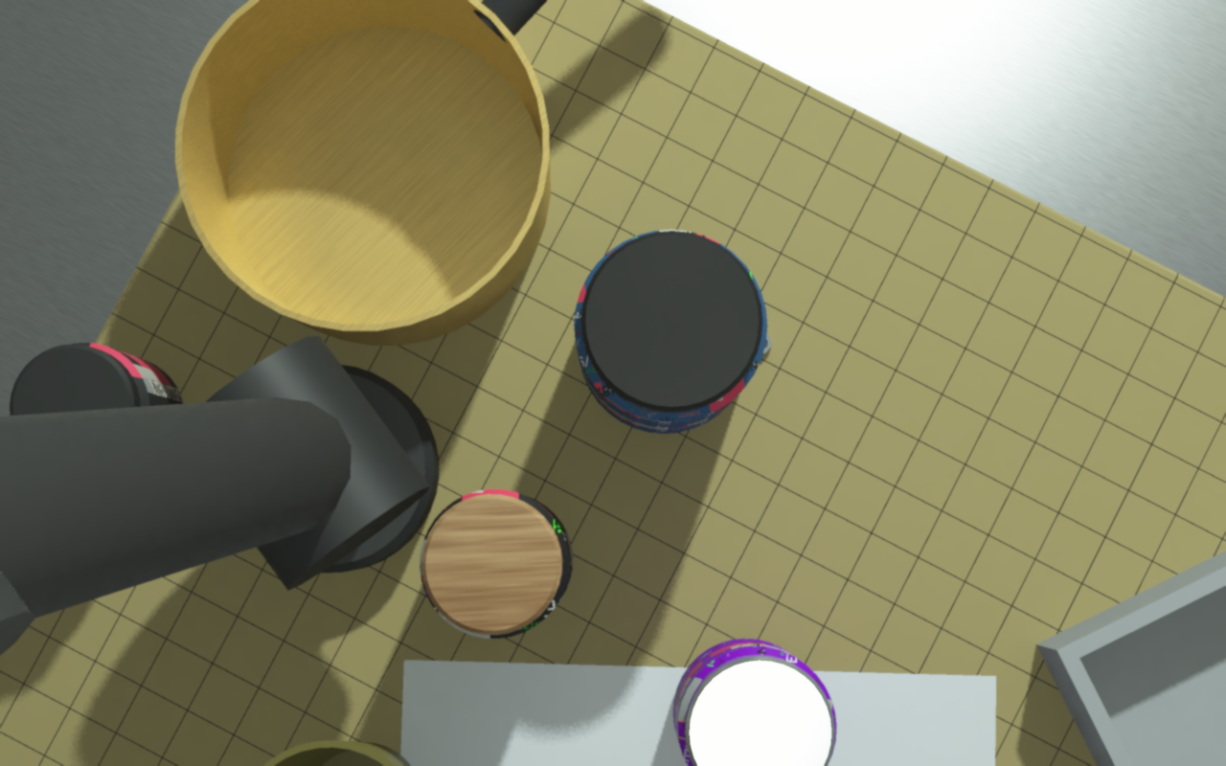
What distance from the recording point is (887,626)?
939 millimetres

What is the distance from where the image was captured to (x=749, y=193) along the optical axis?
3.134 feet

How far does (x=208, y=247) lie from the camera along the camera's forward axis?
2.814 feet

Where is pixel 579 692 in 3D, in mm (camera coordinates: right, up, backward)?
(-16, -153, -936)

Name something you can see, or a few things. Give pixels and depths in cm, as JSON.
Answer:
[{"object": "jar", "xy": [669, 330], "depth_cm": 81.8}]

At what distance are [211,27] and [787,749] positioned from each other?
120.5cm

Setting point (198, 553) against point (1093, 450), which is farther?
point (1093, 450)

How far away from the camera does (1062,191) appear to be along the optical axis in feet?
5.958

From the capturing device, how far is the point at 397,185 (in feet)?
3.123

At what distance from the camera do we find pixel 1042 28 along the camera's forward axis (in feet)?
5.998

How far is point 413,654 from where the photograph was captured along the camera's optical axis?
3.077 feet

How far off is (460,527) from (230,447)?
0.188 metres

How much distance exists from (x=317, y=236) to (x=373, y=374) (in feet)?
0.274

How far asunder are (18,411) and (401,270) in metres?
0.201

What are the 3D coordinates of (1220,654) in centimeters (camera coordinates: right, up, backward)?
(29.9, -13.4, -93.5)

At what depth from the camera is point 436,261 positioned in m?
0.949

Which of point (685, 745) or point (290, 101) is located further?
point (290, 101)

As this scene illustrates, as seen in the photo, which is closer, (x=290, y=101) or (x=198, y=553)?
(x=198, y=553)
